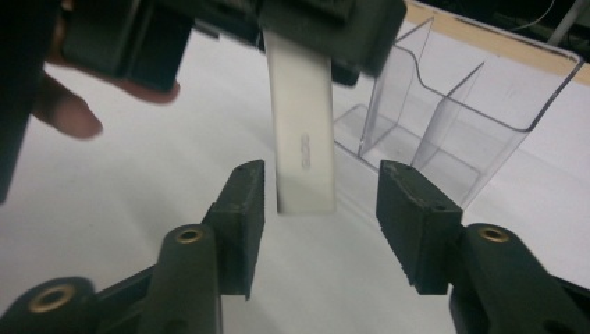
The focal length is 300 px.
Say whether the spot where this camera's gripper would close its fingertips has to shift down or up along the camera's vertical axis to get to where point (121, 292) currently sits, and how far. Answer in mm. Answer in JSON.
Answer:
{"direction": "down", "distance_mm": 19}

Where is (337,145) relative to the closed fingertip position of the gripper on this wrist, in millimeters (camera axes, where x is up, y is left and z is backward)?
(24, -27, -141)

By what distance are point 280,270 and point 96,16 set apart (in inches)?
6.21

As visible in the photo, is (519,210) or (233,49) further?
(233,49)

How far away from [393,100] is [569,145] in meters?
0.188

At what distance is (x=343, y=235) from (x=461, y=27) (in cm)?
15.5

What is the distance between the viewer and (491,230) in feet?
0.225

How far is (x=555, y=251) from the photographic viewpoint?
0.196 m

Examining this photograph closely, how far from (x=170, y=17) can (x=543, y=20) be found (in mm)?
1816

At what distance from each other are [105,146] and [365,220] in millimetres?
218

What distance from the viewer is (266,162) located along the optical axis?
0.796ft

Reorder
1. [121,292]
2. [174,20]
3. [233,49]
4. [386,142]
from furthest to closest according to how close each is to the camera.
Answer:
[233,49], [386,142], [174,20], [121,292]

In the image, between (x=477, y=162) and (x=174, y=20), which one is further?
(x=477, y=162)

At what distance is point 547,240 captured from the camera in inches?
7.88

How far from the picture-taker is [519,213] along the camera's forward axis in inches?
8.39

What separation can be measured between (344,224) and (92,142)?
0.716ft

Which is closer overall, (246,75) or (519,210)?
(519,210)

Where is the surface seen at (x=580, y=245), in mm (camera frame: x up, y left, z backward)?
(-52, -188, -198)

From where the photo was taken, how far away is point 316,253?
0.194m

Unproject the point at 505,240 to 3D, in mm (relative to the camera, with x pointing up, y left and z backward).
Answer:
(-16, -46, -65)

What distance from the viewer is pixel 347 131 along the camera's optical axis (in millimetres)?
262

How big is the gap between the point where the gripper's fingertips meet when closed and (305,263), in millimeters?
95

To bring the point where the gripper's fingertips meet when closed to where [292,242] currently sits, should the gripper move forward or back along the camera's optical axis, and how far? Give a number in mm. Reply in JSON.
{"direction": "forward", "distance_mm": 86}

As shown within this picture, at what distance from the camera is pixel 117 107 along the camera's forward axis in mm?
282

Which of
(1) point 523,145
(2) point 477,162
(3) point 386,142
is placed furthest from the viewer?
(1) point 523,145

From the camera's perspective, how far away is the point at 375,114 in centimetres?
20.3

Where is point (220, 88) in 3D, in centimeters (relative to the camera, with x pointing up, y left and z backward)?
(7.8, 7.4, -30.2)
